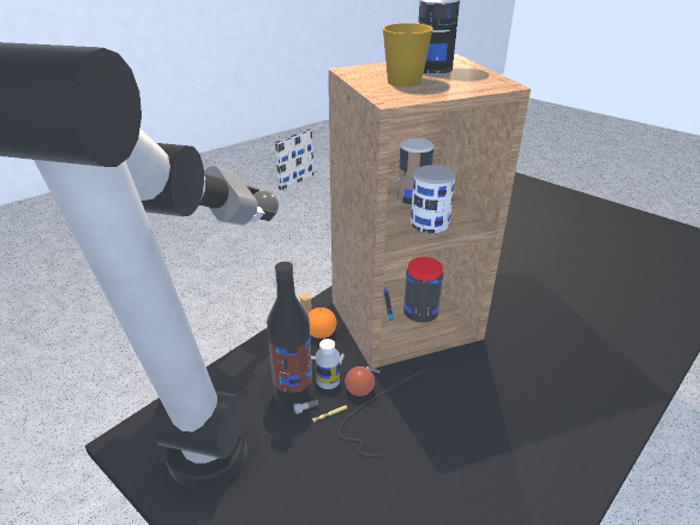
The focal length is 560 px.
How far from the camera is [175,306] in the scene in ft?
2.333

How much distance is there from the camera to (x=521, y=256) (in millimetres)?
1516

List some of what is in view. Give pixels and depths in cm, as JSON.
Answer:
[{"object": "bottle", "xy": [328, 365], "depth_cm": 107.8}, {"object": "jar", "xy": [423, 290], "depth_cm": 120.2}, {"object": "ball", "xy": [359, 381], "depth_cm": 106.6}, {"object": "can", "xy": [442, 31], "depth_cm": 95.8}]

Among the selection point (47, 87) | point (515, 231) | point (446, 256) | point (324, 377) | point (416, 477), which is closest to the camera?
point (47, 87)

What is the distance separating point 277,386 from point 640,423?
0.673 metres

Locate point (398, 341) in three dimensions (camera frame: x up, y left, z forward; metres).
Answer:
(-0.170, -0.103, 1.206)

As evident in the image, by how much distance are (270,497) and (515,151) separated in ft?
2.355

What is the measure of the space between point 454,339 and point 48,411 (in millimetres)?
1801

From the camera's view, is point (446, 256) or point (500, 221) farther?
point (446, 256)

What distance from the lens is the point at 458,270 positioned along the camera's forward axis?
1.255 metres

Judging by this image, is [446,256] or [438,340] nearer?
[438,340]

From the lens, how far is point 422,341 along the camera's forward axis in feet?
3.958

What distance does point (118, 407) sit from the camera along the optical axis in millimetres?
2231

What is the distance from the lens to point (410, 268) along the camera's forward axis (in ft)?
3.959

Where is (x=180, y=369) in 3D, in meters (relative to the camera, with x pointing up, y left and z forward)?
(-0.148, 0.233, 0.765)

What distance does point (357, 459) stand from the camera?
0.976 m

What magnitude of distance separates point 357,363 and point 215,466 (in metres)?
0.372

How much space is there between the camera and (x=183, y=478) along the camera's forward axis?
2.983 ft
